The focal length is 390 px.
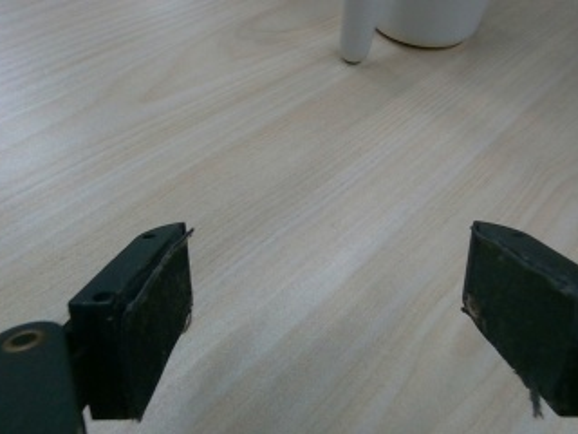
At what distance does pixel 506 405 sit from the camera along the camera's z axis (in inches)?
4.71

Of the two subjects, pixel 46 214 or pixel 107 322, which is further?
pixel 46 214

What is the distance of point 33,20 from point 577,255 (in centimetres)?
30.8

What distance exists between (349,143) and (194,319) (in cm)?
10.6

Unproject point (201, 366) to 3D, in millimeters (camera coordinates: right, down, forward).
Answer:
(-27, 47, 123)

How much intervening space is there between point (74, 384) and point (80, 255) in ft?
0.323

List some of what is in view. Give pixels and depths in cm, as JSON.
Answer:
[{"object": "cup", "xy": [432, 22], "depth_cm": 22.5}]

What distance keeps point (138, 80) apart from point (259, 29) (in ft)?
0.271

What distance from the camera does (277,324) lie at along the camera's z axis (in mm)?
132

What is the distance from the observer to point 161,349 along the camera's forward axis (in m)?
0.080

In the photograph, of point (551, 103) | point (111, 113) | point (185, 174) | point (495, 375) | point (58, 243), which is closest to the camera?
point (495, 375)

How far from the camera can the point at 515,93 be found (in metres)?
0.217

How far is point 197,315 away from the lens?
0.133m

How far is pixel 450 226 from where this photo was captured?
0.160 meters

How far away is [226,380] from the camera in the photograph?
0.396 feet

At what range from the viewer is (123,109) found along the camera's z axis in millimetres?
191

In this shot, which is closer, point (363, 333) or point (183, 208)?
point (363, 333)

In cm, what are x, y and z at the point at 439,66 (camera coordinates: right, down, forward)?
(8.9, -8.9, 22.9)
